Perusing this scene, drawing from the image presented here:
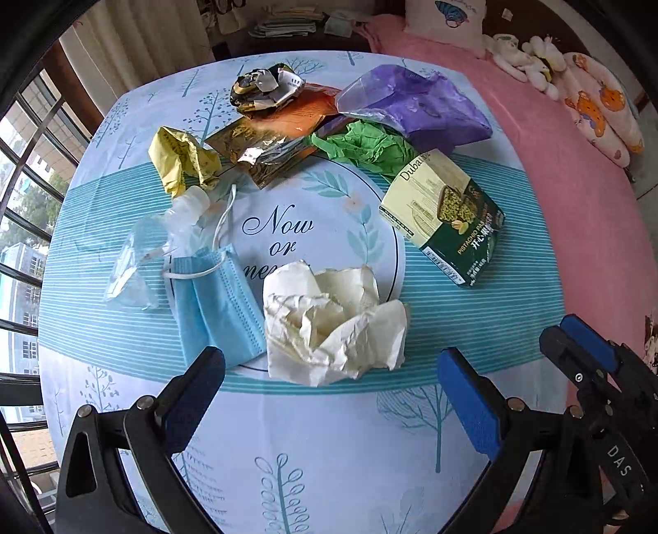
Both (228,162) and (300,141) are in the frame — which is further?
(228,162)

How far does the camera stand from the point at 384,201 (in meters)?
0.179

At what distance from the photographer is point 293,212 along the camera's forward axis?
0.205 m

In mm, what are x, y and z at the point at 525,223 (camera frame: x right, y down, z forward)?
(223, -61, 217)

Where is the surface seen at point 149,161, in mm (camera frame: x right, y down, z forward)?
(-208, -136, 219)

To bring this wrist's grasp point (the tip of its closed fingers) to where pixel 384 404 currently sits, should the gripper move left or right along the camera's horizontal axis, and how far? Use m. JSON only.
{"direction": "right", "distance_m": 0.042}

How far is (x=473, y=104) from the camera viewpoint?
0.614 ft

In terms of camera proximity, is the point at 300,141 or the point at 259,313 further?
the point at 300,141

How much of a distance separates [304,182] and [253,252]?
77mm

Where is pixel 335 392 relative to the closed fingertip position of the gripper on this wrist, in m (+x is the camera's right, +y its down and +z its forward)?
(0.006, 0.048, 0.040)

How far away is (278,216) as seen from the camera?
0.204 meters

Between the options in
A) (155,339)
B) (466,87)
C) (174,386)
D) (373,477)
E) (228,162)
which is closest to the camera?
(174,386)

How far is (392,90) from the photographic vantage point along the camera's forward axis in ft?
0.509

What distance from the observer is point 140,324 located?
0.174 m

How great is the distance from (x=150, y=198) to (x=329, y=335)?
0.234 m

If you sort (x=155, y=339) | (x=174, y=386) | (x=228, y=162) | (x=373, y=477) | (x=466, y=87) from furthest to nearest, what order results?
(x=466, y=87)
(x=228, y=162)
(x=155, y=339)
(x=373, y=477)
(x=174, y=386)

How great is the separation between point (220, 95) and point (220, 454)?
0.401 m

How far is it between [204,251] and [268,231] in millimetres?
55

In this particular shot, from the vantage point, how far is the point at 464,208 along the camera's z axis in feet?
0.537

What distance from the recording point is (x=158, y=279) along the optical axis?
185 mm

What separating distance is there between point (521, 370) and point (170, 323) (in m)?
0.316

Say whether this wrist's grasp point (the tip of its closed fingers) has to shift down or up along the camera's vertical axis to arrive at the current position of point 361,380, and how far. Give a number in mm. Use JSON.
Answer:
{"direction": "down", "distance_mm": 40}

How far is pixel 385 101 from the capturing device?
0.518 ft

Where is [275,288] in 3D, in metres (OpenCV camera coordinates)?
(-0.031, 0.006, 0.146)

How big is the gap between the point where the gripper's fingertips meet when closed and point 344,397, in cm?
6.7

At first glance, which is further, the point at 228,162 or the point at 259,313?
the point at 228,162

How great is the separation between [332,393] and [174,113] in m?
0.379
